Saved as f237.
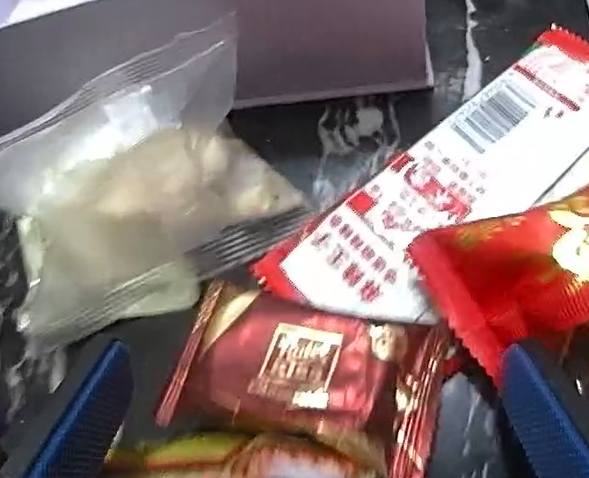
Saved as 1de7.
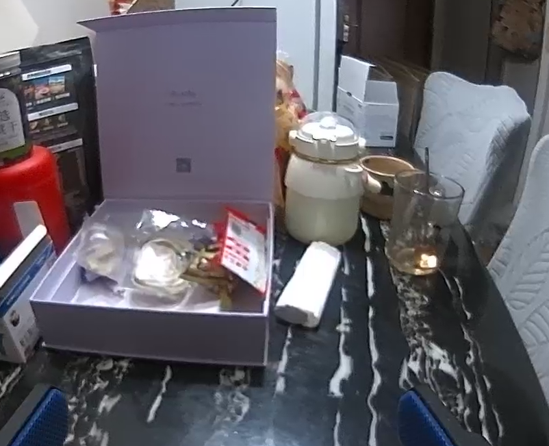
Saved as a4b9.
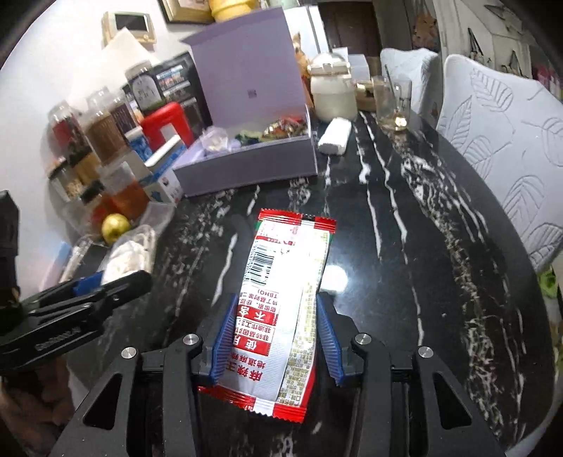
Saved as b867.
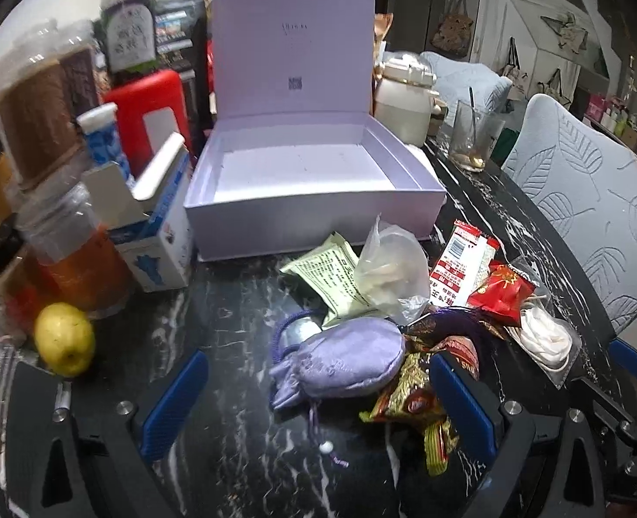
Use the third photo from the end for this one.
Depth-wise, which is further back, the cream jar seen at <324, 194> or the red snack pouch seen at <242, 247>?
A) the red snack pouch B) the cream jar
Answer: B
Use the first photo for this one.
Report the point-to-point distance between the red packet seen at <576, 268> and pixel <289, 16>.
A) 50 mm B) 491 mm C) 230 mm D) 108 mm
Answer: D
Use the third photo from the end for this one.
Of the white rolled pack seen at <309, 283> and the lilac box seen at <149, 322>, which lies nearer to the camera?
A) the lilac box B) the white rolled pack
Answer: A
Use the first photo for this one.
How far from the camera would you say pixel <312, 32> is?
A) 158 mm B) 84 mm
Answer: A
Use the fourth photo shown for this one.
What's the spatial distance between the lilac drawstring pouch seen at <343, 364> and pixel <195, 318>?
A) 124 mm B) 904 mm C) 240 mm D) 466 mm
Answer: A
